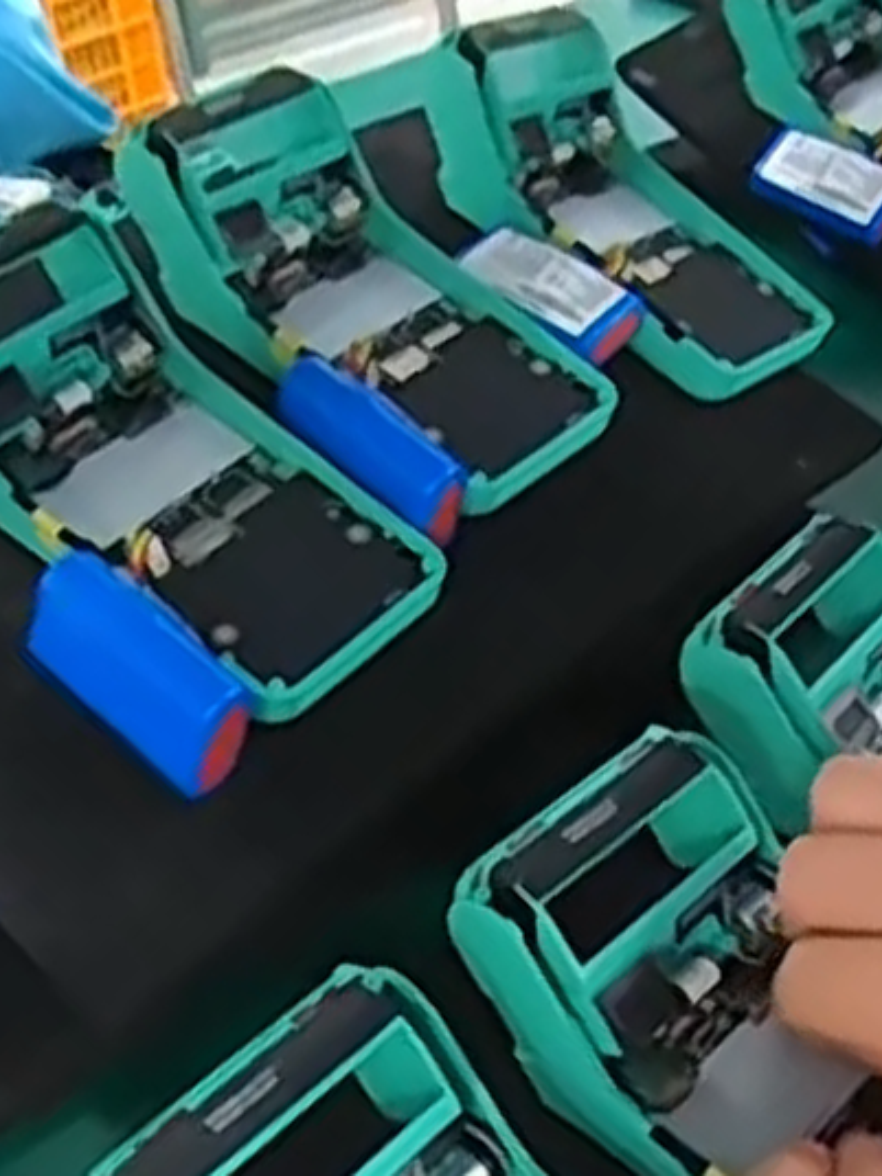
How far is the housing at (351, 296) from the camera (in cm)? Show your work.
Endpoints: (165, 113), (528, 489)
Real span ≈ 17.6 cm
Span in the image = √((528 - 165)² + (489 - 113)²) = 523 px
Focal length ≈ 1570 px
Depth = focal length · real span / span in the image = 1570 · 17.6 / 523 = 52.8 cm
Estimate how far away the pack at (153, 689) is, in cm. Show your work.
Endpoints: (39, 578), (238, 759)
Real span ≈ 7.2 cm
Span in the image = √((238 - 39)² + (759 - 578)²) = 269 px
Depth = focal length · real span / span in the image = 1570 · 7.2 / 269 = 42.0 cm
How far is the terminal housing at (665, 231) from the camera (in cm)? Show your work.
Endpoints: (479, 22), (771, 377)
Real span ≈ 17.4 cm
Span in the image = √((771 - 479)² + (377 - 22)²) = 460 px
Depth = focal length · real span / span in the image = 1570 · 17.4 / 460 = 59.4 cm
